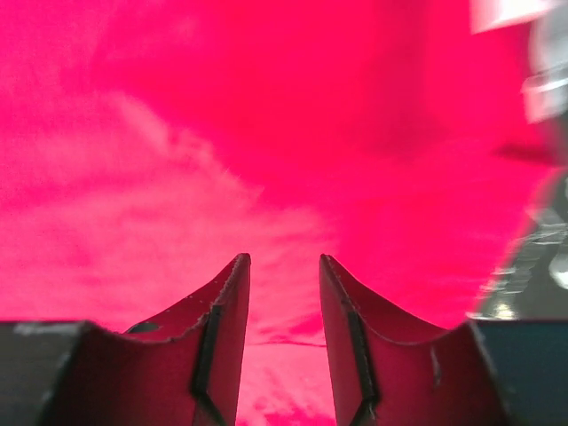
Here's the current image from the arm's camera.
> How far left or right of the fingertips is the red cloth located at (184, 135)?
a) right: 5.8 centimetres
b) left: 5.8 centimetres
b) left: 5.8 centimetres
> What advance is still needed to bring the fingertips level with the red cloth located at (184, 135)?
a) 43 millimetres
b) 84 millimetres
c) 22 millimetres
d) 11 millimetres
b) 84 millimetres
